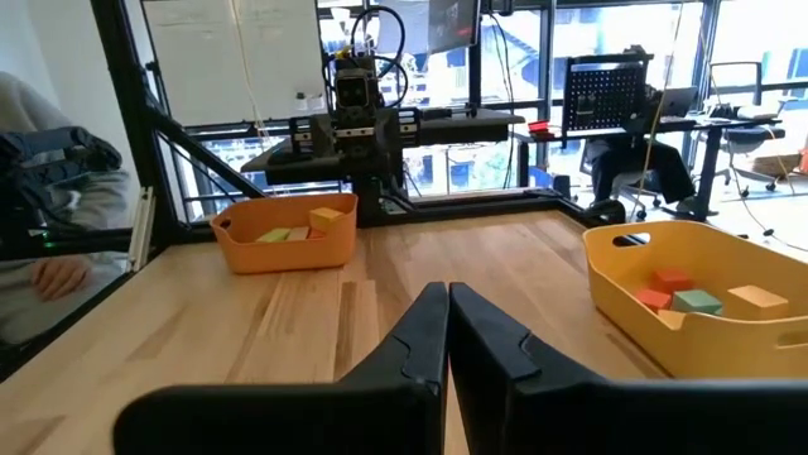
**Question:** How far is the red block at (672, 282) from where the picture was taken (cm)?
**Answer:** 43.7 cm or so.

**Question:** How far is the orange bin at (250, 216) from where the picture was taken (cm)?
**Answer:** 67.2 cm or so.

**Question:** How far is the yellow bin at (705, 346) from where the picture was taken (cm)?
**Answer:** 30.3 cm or so.

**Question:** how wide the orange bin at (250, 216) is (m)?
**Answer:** About 0.190 m across.

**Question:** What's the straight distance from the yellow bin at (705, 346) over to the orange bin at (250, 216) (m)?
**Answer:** They're about 0.616 m apart.

